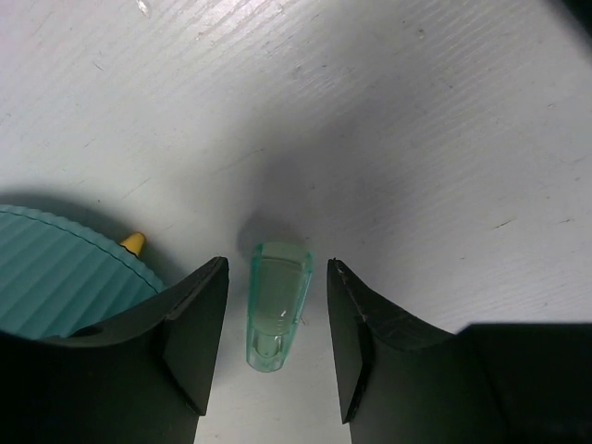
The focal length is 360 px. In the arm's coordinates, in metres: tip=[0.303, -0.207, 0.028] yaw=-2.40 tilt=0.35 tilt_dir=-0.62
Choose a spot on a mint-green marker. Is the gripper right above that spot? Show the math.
Mint-green marker: pixel (276, 306)
Spot straight below the gripper: (278, 250)
Offset right in the image ≈ -0.001 m
Offset up in the image ≈ -0.030 m
Image right, in the arm's axes = (cos(yaw), sin(yaw)) = (cos(-2.40), sin(-2.40)) = (-0.737, -0.675)
Image up, in the arm's axes = (-sin(yaw), cos(yaw)) = (0.675, -0.737)
Move = offset right * image right + offset up * image up = -0.001 * (-0.737, -0.675) + (-0.030) * (0.675, -0.737) = (-0.020, 0.023) m
Target = tip + move = (0.303, -0.207) + (-0.020, 0.023) = (0.283, -0.184) m
Distance to move = sqrt((-0.020)^2 + 0.023^2) = 0.030 m
Lined up (within 0.02 m)? 0.030 >= 0.02, so no
